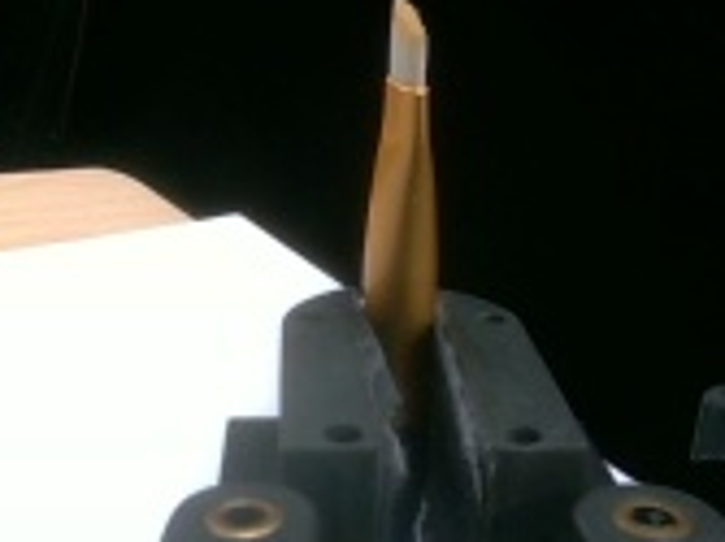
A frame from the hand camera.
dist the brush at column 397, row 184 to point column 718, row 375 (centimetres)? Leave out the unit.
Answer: 110
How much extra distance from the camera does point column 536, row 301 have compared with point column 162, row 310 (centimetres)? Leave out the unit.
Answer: 74
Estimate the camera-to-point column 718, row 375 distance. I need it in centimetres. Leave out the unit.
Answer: 111
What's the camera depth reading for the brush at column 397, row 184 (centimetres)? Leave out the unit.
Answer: 10
